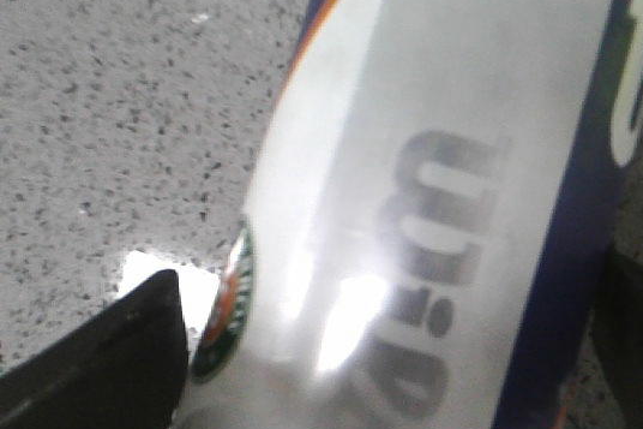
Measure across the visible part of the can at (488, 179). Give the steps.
Physical span: about 6.3 cm
Edge pixels: (272, 121), (614, 213)
Span in pixels = sqrt((614 - 272)^2 + (213 - 121)^2) = 354 px
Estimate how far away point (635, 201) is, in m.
0.160
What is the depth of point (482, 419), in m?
0.092
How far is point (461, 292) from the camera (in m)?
0.092
